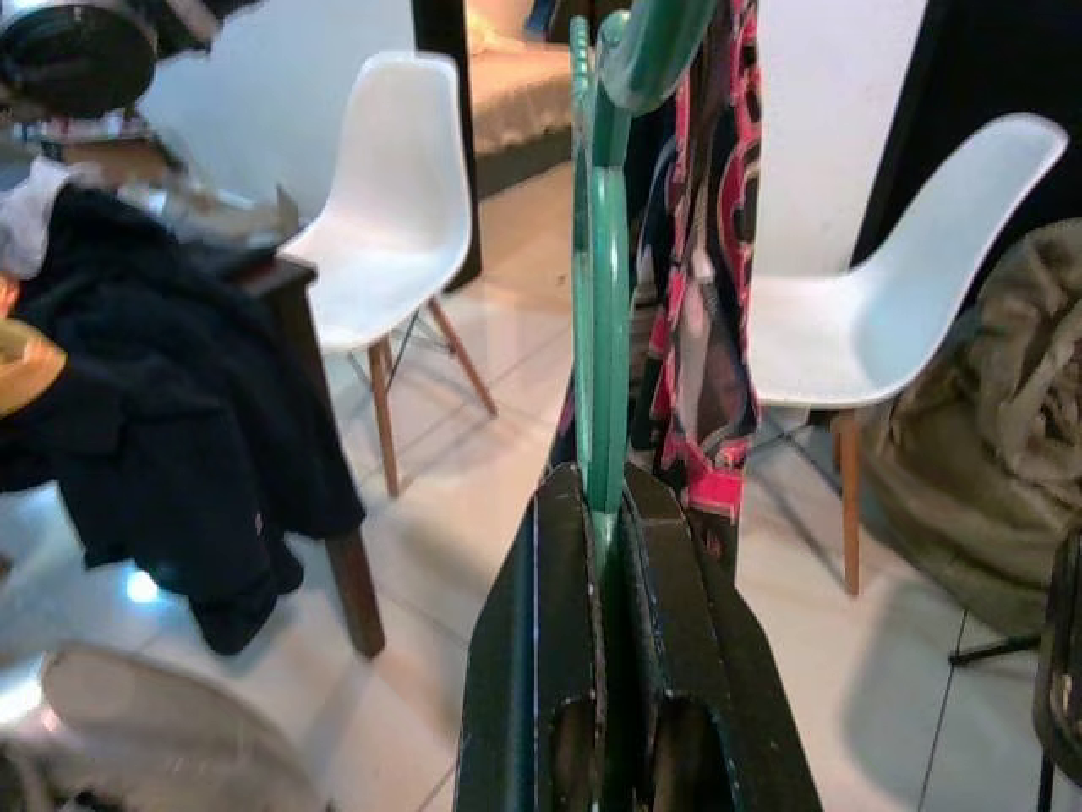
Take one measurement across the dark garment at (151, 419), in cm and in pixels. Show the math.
Actual size ≈ 23.0 cm
Opposite edges: (68, 509), (257, 308)
Size in the image = sqrt((257 - 68)^2 + (509 - 308)^2) = 276 px
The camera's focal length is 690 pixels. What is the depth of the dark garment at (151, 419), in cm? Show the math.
Distance = focal length * actual size / size in the image = 690 * 23.0 / 276 = 57.5 cm
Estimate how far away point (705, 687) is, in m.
0.06
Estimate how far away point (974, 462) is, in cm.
103.3
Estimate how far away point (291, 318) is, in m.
0.74
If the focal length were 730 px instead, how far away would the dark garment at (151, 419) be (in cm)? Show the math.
Distance = focal length * actual size / size in the image = 730 * 23.0 / 276 = 60.8 cm
